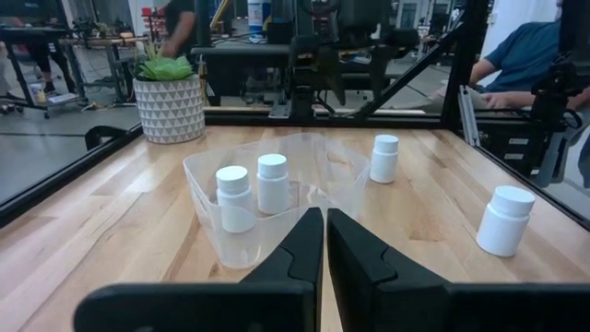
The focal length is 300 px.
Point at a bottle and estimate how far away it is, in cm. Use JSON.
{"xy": [507, 216], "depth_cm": 31.2}
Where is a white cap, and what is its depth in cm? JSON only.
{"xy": [232, 181], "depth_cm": 32.0}
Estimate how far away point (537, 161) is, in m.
0.82
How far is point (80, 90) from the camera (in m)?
3.51
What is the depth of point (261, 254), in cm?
31.5
